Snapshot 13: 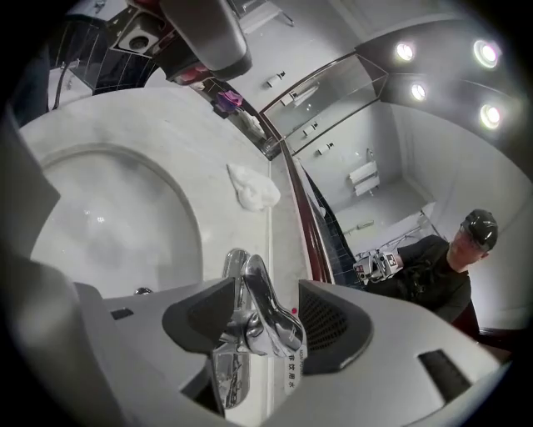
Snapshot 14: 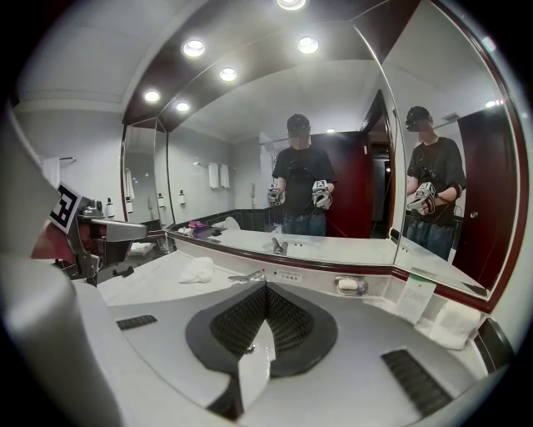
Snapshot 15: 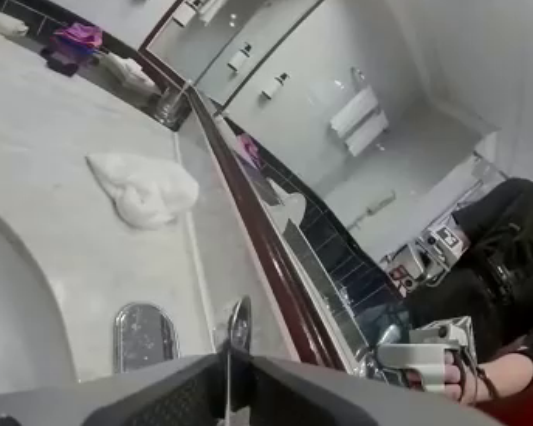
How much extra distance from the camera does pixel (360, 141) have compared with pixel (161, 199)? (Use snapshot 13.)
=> The gap is 0.856m.
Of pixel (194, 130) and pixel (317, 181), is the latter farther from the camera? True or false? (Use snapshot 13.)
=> true
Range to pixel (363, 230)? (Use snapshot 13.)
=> I'd estimate 1.369m.
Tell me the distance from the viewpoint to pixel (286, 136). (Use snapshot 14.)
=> The depth is 1.844m.
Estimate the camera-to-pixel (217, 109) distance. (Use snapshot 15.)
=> Pixel (217, 109) sits about 1.175m away.
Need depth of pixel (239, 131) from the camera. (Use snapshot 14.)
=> Approximately 1.720m.
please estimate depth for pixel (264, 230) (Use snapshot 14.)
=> I'd say 2.143m.
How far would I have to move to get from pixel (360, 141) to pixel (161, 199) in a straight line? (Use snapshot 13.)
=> It's about 1.619m.
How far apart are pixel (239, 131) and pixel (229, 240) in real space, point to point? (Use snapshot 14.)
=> That's roughly 1.684m.
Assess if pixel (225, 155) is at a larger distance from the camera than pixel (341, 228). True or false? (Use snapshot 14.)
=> true
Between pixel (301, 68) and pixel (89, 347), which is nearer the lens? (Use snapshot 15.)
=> Pretty sure it's pixel (89, 347).
